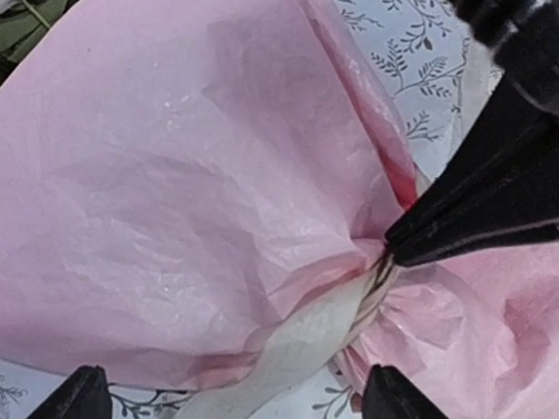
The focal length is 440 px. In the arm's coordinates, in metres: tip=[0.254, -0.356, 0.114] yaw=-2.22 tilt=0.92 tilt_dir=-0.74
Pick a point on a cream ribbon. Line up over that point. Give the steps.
Cream ribbon: pixel (321, 327)
Where the gripper would land: (217, 383)
Offset right in the image ≈ 0.032 m
Offset up in the image ≈ 0.019 m
Image right, in the arm's axes = (cos(yaw), sin(yaw)) = (cos(-2.22), sin(-2.22)) = (-0.605, -0.797)
Image up, in the arm's axes = (-sin(yaw), cos(yaw)) = (0.797, -0.605)
Move = offset right × image right + offset up × image up = 0.032 × (-0.605, -0.797) + 0.019 × (0.797, -0.605) = (-0.004, -0.037) m
Target = tip + move = (0.254, -0.356) + (-0.004, -0.037) = (0.250, -0.393) m
Distance to move = √((-0.004)² + (-0.037)²) = 0.037 m
Lined up already (within 0.02 m)? 0.037 ≥ 0.02, so no
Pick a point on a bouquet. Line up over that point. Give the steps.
Bouquet: pixel (123, 158)
Where the gripper would land: (217, 383)
Offset right in the image ≈ -0.033 m
Offset up in the image ≈ 0.062 m
Image right, in the arm's axes = (cos(yaw), sin(yaw)) = (cos(-2.22), sin(-2.22)) = (-0.605, -0.797)
Image up, in the arm's axes = (-sin(yaw), cos(yaw)) = (0.797, -0.605)
Move = offset right × image right + offset up × image up = -0.033 × (-0.605, -0.797) + 0.062 × (0.797, -0.605) = (0.069, -0.011) m
Target = tip + move = (0.254, -0.356) + (0.069, -0.011) = (0.323, -0.367) m
Distance to move = √(0.069² + (-0.011)²) = 0.070 m
Lined up already (within 0.02 m)? 0.070 ≥ 0.02, so no
